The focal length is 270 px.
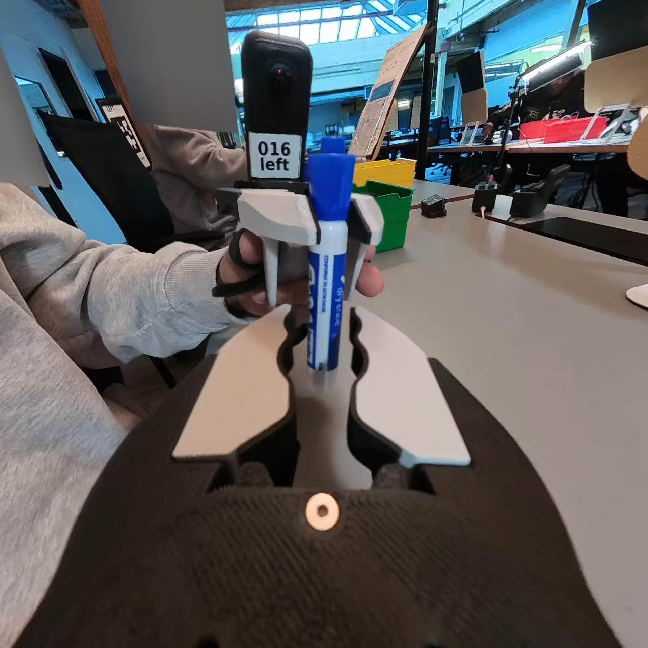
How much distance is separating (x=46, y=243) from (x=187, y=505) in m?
0.355

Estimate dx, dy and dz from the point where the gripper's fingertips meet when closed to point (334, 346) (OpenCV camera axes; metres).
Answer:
(0.006, 0.019, -0.005)

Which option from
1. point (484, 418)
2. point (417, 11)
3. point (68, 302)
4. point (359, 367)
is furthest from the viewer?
point (417, 11)

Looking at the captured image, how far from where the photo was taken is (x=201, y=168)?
855 mm

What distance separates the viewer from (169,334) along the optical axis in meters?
0.314

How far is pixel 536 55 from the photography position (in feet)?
15.840

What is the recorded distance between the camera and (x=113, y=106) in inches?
49.10

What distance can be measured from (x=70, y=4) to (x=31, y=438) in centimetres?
625.3

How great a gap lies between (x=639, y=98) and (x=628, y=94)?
0.055 m

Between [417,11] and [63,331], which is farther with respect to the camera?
[417,11]

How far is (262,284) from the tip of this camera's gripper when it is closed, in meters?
0.060

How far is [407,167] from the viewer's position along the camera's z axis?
814 millimetres

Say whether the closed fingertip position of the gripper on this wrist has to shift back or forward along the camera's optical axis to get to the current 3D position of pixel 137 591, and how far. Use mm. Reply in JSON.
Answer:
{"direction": "back", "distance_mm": 105}

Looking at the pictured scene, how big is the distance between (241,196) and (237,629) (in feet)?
0.461

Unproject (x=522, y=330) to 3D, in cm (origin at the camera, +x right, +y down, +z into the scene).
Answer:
(21.1, 0.7, 28.8)

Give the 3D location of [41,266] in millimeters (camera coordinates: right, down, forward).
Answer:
(-281, -57, 271)

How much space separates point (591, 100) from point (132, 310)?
2.346 metres

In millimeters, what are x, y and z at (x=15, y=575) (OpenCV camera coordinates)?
(-191, 156, 169)

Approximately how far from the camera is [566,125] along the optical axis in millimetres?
1670

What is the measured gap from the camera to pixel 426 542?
1.84 inches

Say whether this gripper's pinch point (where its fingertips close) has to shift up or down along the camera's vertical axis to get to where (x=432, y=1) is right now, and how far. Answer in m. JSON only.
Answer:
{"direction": "up", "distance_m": 1.371}

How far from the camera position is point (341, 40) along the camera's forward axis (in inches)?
193.93

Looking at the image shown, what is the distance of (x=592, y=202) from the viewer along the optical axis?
80.28 inches

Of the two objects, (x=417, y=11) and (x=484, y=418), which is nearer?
(x=484, y=418)

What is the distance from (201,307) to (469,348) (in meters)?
0.281

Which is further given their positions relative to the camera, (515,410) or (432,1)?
(432,1)

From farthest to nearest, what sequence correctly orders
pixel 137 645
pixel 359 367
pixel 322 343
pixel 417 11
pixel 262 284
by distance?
pixel 417 11 → pixel 262 284 → pixel 322 343 → pixel 359 367 → pixel 137 645
